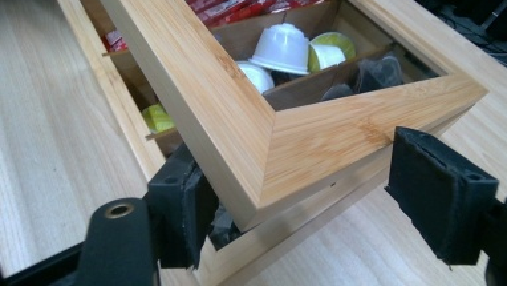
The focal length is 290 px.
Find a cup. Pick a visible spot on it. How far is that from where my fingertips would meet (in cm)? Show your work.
Where the fingertips would meet: pixel (303, 143), depth ≈ 11.2 cm
Cup: pixel (282, 48), depth ≈ 22.0 cm
Forward = object depth - fingertip depth = 22.0 - 11.2 = 10.8 cm
Right of the fingertips ≈ -0.8 cm
Down from the fingertips ≈ -6.6 cm
Straight-line distance = √(forward² + right² + down²) = √(10.8² + (-0.8)² + (-6.6)²) = 12.7 cm
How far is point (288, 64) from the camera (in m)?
0.22
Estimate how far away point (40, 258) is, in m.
0.17
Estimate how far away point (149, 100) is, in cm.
21.5
